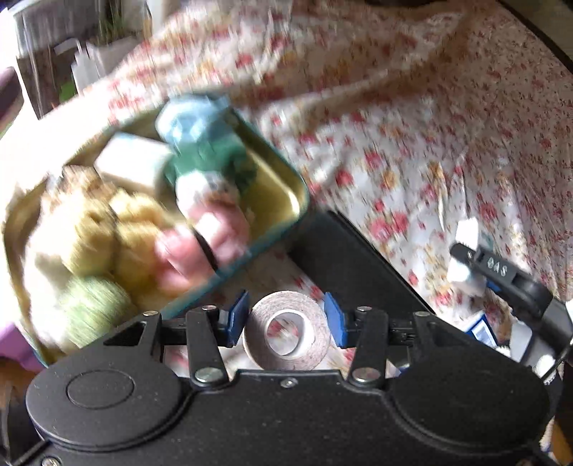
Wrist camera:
- Estimate the distance between the camera and the spot at (181,358). Tell me briefly.
- 184 millimetres from the camera.
- Give the 3D distance separating the spot at (181,358) and the spot at (218,296). Tell me briefly.
- Roughly 66 millimetres.
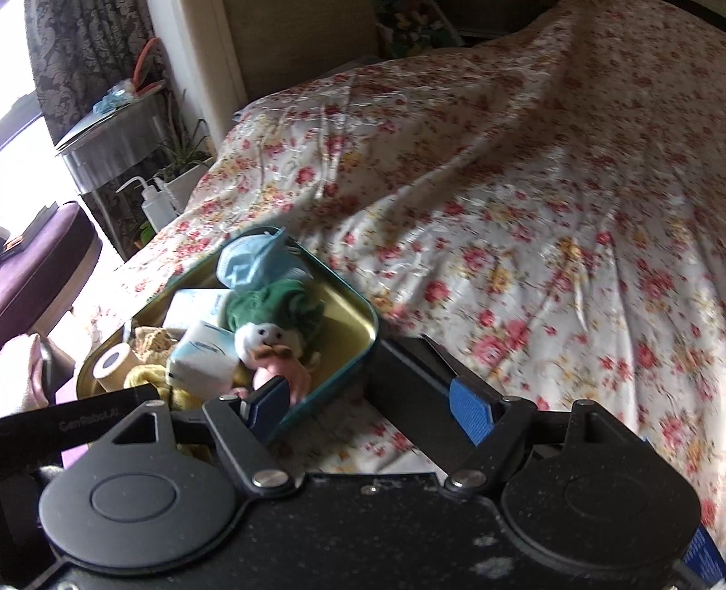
- Estimate the distance between the camera and the spot at (213,169). Tell me briefly.
- 441 millimetres from the camera.
- Give the 3D distance separating the spot at (577,378) and the spot at (592,190). Tell me briefly.
- Roughly 264 millimetres.
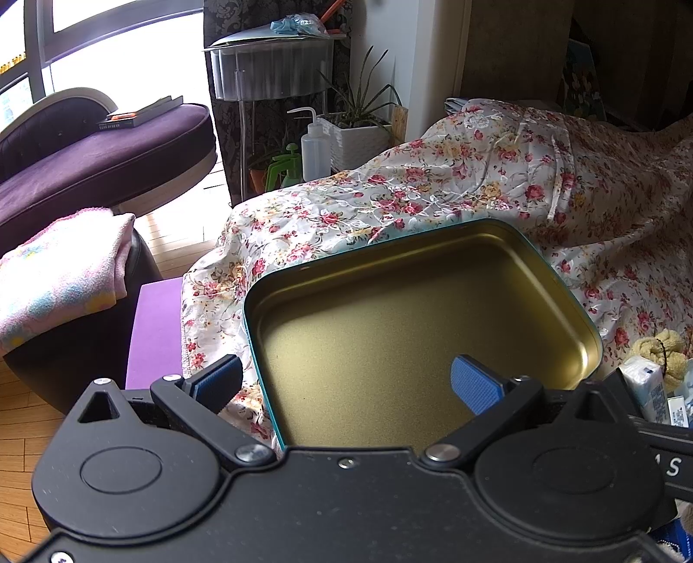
- Estimate the distance between the camera and the spot at (292,284). Tell me briefly.
- 297 millimetres from the camera.
- Give the 3D distance separating the spot at (345,16) and the spot at (290,223). Tell me briefly.
- Roughly 750 millimetres.
